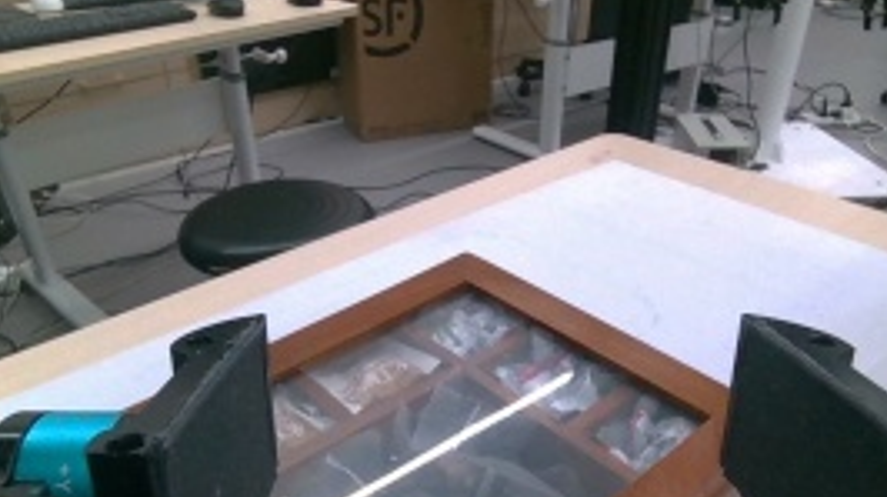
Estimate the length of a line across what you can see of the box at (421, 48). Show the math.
True size ≈ 53.3 cm
Endpoints: (341, 48), (488, 48)
Size in pixels = 488 − 341 = 147 px
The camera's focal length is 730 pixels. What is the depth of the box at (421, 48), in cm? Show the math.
Distance from the camera = focal length × true size / size in pixels = 730 × 53.3 / 147 = 264.7 cm
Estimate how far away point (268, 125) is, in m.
2.721
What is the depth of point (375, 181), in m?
2.345
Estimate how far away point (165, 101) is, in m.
1.767
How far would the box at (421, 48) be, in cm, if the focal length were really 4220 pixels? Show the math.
Distance from the camera = focal length × true size / size in pixels = 4220 × 53.3 / 147 = 1530.1 cm
